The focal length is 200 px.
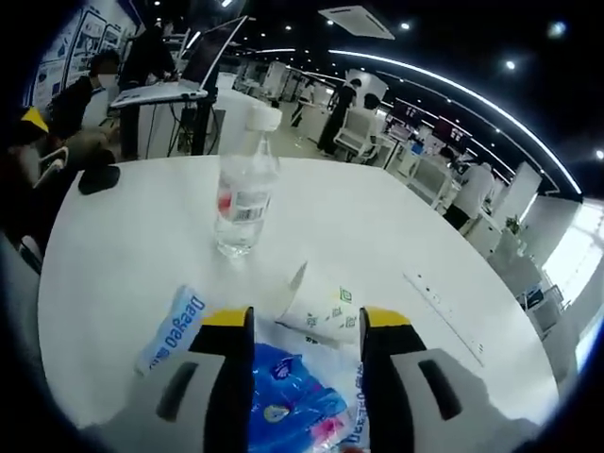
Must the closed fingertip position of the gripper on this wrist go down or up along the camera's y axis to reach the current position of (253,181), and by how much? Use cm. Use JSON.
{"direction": "up", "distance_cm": 9.4}

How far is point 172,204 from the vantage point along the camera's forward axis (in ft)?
0.868

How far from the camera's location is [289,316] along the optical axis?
16.0cm

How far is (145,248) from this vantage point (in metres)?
0.189

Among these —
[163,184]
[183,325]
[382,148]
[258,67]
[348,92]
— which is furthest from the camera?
[258,67]

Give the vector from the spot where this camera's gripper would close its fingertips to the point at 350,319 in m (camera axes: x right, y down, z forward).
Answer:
(0.030, 0.034, 0.039)

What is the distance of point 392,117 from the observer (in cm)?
300.2

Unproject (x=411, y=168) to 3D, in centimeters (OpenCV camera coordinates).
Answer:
(129.9, -67.0, 213.3)

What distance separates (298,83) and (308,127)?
200.4cm

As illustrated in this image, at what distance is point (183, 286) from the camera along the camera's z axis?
0.177m

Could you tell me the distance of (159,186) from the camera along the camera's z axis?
28.1 cm

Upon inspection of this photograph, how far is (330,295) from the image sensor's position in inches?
6.73

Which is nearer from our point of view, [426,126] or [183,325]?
[183,325]

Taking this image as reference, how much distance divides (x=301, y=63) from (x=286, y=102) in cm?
138.3

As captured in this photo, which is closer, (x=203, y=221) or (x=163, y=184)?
(x=203, y=221)

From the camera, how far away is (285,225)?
32.8 centimetres

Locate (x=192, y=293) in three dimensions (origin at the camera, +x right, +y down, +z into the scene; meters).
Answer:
(-0.109, 0.068, 0.160)

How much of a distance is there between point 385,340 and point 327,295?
0.101 meters

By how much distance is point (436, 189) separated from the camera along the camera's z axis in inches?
74.55

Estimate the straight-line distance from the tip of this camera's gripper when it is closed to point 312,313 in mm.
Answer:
39

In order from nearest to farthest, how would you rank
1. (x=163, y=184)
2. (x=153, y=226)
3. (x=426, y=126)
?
1. (x=153, y=226)
2. (x=163, y=184)
3. (x=426, y=126)

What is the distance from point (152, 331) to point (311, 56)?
21.748 feet

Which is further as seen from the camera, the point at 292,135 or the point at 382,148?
the point at 292,135

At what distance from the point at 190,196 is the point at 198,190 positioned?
26mm

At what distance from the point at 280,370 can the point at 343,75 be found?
6.573 metres

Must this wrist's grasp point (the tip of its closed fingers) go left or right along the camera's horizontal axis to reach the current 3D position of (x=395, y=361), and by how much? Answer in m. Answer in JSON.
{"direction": "right", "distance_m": 0.022}

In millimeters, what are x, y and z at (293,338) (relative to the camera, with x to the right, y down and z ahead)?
(-12, 112, 170)
